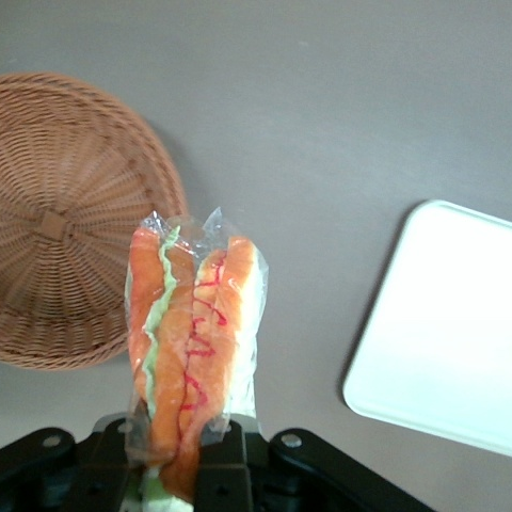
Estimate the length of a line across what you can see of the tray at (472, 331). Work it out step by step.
True size ≈ 27.2 cm
Edges: (445, 438), (505, 221)
Apparent size = sqrt((505 - 445)^2 + (438 - 221)^2) = 225 px
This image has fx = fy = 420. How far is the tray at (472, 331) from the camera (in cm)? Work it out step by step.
Depth = focal length * true size / apparent size = 420 * 27.2 / 225 = 50.8 cm
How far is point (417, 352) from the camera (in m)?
0.489
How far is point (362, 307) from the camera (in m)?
0.480
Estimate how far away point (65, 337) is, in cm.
45.0
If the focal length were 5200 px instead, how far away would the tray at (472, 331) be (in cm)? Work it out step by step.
Depth = focal length * true size / apparent size = 5200 * 27.2 / 225 = 628.6 cm
